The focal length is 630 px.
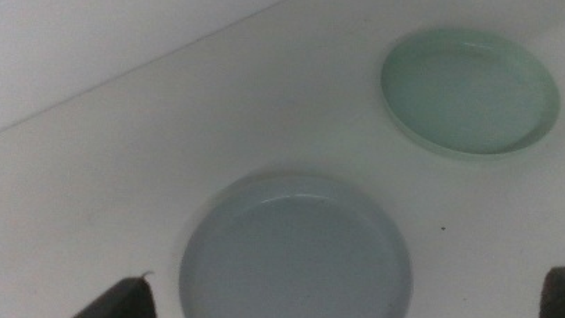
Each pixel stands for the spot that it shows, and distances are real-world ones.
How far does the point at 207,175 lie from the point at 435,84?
27.3cm

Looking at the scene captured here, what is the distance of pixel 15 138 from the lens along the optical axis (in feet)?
2.153

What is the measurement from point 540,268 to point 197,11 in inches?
17.74

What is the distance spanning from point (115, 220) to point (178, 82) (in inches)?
7.49

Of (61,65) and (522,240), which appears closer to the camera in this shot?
(522,240)

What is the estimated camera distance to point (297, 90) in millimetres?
701

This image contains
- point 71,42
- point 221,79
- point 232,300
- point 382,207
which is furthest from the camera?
point 221,79

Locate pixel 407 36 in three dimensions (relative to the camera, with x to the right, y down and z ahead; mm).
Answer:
(151, -148, 751)

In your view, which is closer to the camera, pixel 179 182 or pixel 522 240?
pixel 522 240

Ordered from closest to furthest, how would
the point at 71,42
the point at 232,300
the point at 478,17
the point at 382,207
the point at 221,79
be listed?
1. the point at 232,300
2. the point at 382,207
3. the point at 71,42
4. the point at 221,79
5. the point at 478,17

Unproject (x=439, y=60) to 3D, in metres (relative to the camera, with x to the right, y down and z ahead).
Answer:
(0.182, -0.115, 0.721)

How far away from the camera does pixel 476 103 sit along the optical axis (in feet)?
2.202

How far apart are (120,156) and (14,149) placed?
0.338 ft

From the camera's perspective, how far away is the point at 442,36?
731mm

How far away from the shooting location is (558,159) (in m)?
0.618

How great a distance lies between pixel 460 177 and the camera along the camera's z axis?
60.9 centimetres

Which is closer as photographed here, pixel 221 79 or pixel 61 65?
pixel 61 65

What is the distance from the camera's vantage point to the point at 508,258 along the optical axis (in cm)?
54.7

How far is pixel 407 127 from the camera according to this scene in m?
0.639

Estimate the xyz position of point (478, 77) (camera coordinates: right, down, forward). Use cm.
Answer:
(22.1, -9.3, 69.9)

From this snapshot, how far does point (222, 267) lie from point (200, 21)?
31.2 cm

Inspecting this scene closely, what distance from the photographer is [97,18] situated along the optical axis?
639 mm

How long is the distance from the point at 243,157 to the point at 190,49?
0.590 ft
